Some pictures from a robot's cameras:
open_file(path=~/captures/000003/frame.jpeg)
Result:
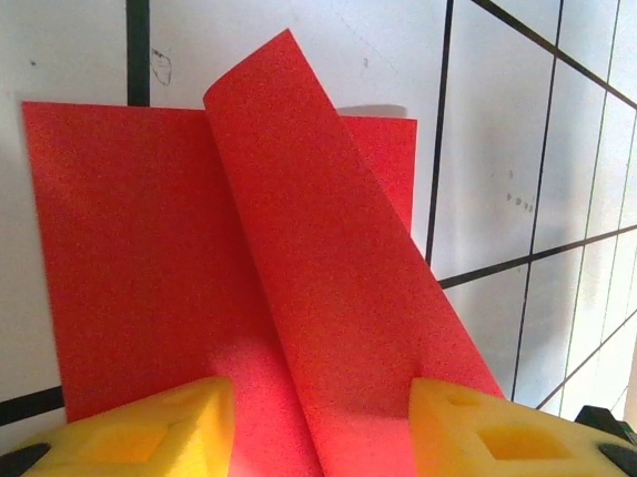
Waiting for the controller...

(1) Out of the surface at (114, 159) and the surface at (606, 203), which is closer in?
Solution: the surface at (114, 159)
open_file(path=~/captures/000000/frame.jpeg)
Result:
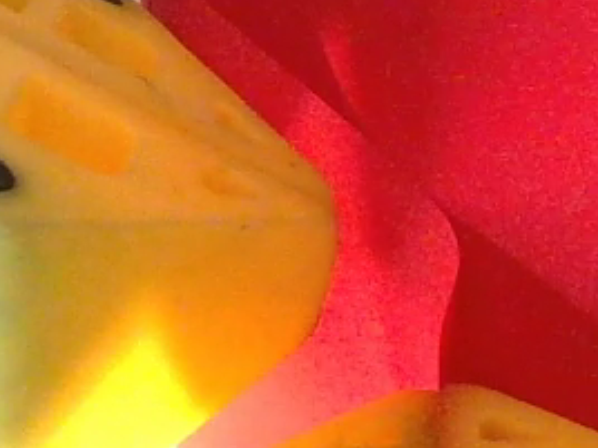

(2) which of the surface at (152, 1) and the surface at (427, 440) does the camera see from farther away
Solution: the surface at (152, 1)
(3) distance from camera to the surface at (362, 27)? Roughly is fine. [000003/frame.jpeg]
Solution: 111mm
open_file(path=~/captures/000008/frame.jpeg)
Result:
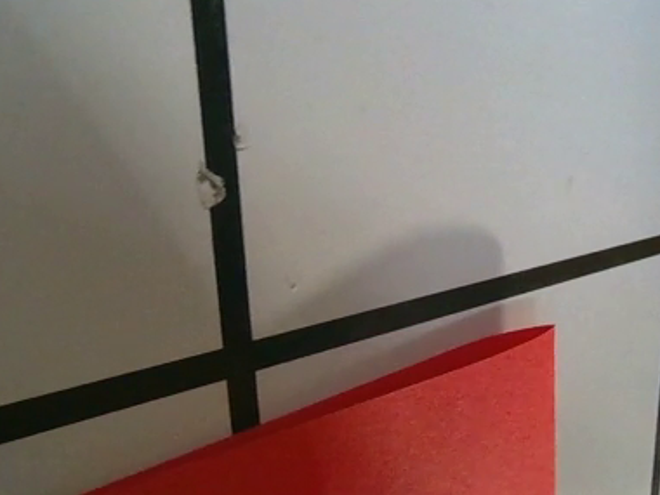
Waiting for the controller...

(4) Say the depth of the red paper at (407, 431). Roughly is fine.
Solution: 96mm
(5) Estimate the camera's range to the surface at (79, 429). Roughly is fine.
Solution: 74mm
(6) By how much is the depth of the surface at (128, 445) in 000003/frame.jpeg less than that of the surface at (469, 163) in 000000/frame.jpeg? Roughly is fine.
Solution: 23mm
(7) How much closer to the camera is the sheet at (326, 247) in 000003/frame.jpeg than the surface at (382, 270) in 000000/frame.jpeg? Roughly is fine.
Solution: 22mm
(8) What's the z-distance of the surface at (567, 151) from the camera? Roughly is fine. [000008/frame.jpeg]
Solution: 112mm
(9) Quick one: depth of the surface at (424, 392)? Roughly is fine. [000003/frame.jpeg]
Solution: 83mm
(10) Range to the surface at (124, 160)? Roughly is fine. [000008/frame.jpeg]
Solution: 73mm
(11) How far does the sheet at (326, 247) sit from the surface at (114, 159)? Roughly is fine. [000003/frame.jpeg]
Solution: 40mm
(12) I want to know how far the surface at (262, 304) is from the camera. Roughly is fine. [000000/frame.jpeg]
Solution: 84mm
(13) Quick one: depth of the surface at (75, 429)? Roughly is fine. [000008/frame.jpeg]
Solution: 74mm
